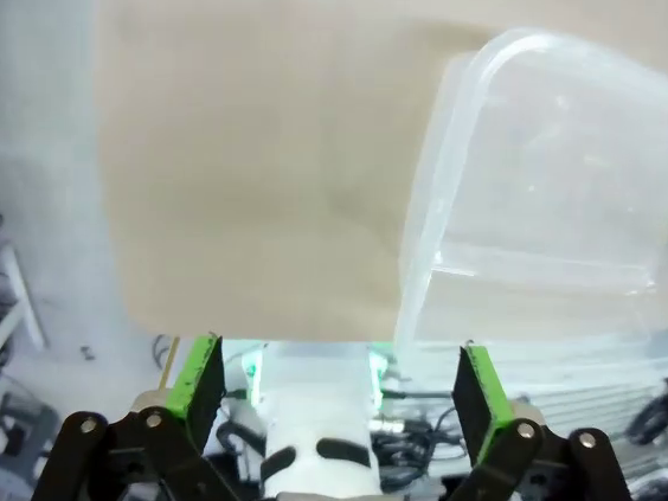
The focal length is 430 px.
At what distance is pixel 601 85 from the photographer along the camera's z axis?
262mm

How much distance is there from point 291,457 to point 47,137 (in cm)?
118.9

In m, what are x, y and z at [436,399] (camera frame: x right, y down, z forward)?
(0.154, 0.222, 0.602)

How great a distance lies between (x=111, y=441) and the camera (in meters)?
0.088

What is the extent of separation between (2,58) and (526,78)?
1.344 m

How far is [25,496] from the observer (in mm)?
1420

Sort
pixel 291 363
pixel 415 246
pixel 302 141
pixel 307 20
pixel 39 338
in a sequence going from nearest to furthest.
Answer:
pixel 307 20
pixel 302 141
pixel 415 246
pixel 291 363
pixel 39 338

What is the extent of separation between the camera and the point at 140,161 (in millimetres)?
270

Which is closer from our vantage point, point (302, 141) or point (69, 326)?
point (302, 141)

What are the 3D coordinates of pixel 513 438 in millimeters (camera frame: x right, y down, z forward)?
(44, 46, 91)

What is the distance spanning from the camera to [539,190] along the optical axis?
0.302 m

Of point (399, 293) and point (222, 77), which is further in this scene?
point (399, 293)

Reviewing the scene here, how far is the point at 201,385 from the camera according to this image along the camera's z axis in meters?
0.117

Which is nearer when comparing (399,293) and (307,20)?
(307,20)

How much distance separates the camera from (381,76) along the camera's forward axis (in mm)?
256

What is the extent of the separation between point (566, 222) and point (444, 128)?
0.138 m

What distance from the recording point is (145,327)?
34.2 centimetres

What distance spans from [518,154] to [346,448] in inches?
11.62

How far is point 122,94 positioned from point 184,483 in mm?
252

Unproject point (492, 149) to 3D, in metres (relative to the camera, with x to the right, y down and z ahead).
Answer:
(0.112, -0.071, 0.284)

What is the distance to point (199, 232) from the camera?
0.301 meters

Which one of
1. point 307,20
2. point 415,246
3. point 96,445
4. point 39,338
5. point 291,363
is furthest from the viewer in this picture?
point 39,338

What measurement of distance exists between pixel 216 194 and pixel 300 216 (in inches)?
2.39
